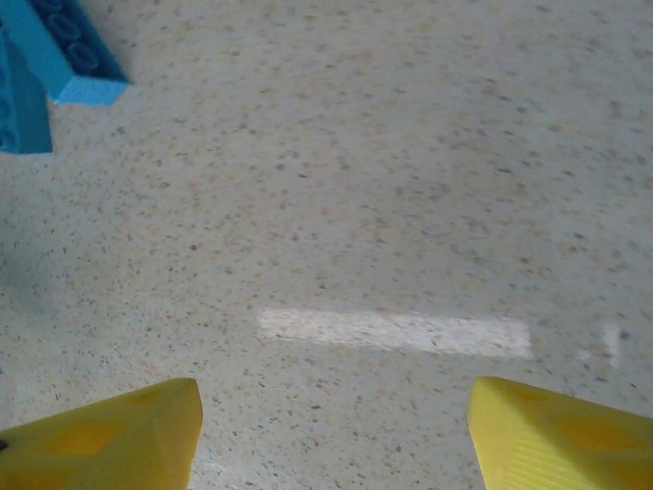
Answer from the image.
Query: how much farther is point (430,472) compared to point (381,221)
(a) 1.1 inches
(b) 0.6 inches
(c) 3.1 inches
(d) 1.8 inches
Result: (a)
Query: how much farther is the loose blue legos near (62,62) compared to point (133,436)
(a) 2.6 inches
(b) 4.4 inches
(c) 1.6 inches
Result: (b)
Query: how much farther is point (80,117) compared to point (521,396)
(a) 0.7 inches
(b) 5.7 inches
(c) 1.5 inches
(d) 2.9 inches
Result: (b)
Query: how much farther is point (41,251) compared to point (615,138)
(a) 1.4 inches
(b) 2.7 inches
(c) 4.9 inches
Result: (c)
Query: Give me the direct distance from point (430,472) to the loose blue legos near (62,62).
(a) 10.4 inches
(b) 5.1 inches
Result: (a)
Query: how far is point (133,436) from point (80,117) in real life
(a) 4.3 inches
(b) 8.6 inches
Result: (b)
